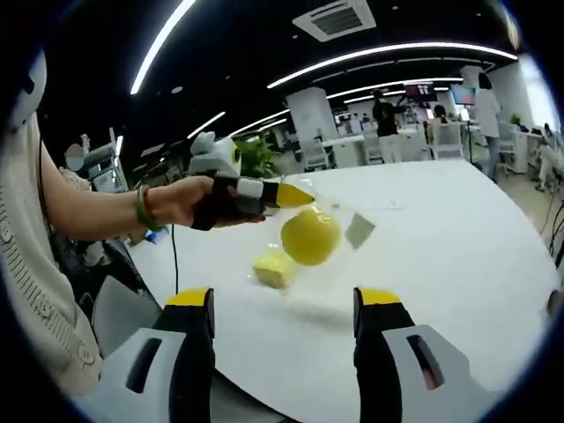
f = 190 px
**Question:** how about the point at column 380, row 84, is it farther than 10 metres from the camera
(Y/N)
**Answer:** N

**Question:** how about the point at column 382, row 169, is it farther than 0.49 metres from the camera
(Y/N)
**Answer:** Y

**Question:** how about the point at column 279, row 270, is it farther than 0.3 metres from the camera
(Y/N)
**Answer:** Y

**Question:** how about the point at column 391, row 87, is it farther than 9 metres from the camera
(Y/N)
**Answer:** N

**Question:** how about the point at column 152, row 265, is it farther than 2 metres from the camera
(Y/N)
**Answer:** N

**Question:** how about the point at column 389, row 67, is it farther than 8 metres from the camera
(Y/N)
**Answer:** N

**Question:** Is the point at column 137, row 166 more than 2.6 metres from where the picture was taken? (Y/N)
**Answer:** Y

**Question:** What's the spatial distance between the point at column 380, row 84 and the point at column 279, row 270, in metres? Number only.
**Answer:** 6.3

